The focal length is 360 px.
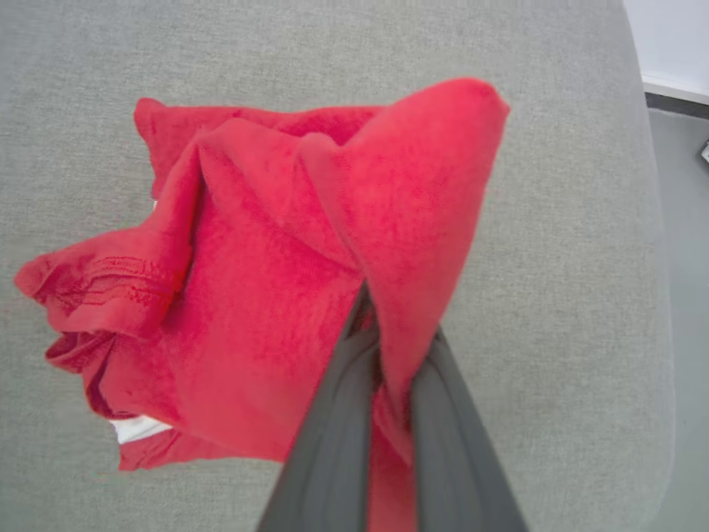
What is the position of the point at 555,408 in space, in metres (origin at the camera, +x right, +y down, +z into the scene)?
(0.124, 0.088, 0.212)

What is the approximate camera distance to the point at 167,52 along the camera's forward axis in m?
0.233

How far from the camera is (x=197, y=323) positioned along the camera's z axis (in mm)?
152

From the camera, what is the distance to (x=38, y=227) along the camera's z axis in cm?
20.6

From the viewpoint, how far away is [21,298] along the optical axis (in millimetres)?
202

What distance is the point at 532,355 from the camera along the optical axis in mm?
216

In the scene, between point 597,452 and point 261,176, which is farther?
point 597,452

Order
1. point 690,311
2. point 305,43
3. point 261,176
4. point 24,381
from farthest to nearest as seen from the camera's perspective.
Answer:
point 690,311, point 305,43, point 24,381, point 261,176

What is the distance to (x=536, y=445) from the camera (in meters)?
0.208

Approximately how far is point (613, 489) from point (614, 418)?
0.043 meters

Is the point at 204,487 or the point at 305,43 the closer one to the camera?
the point at 204,487

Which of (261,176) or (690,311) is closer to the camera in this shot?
(261,176)

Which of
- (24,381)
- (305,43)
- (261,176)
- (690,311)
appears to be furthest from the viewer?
(690,311)

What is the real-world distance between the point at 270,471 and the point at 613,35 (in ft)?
1.371

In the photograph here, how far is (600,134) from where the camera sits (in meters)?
0.251

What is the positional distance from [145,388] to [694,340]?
32.26 inches

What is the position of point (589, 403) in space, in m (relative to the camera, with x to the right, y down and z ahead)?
(0.149, 0.087, 0.214)

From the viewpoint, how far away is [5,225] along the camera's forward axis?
20.6cm

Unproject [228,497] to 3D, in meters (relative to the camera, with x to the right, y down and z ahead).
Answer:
(-0.068, 0.126, 0.200)

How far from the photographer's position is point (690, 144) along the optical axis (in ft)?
2.153

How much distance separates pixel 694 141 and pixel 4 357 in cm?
103.8

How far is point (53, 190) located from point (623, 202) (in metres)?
0.363

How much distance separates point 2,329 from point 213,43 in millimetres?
205
